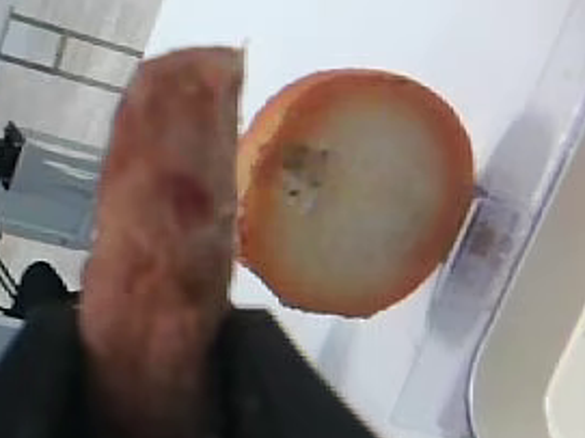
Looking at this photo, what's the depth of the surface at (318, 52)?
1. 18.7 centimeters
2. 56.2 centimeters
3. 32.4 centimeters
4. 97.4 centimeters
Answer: 2.
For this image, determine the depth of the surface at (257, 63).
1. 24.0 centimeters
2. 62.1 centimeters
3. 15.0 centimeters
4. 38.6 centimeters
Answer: 2.
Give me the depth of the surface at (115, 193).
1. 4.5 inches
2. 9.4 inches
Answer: 1.
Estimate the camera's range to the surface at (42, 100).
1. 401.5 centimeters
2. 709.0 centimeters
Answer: 1.
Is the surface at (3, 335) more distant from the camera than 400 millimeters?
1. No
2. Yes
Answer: 2.
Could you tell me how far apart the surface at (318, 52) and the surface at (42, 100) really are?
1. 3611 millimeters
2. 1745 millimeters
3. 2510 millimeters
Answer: 1.
